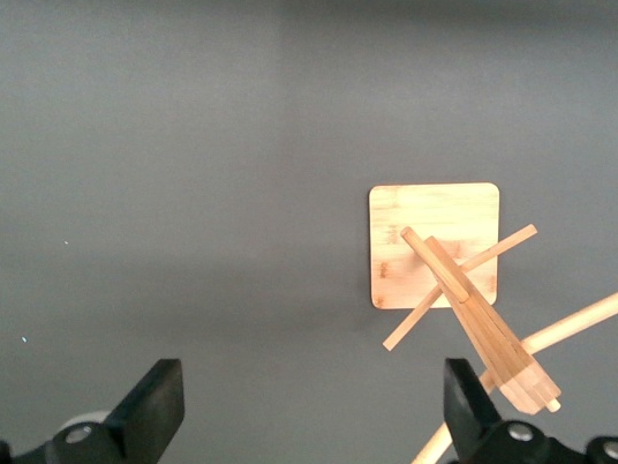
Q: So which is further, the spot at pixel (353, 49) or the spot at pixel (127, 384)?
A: The spot at pixel (127, 384), it's more distant.
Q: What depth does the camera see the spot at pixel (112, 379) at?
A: 647 millimetres, roughly.
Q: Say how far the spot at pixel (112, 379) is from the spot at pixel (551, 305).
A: ~610 millimetres
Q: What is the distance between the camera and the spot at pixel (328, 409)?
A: About 626 millimetres.
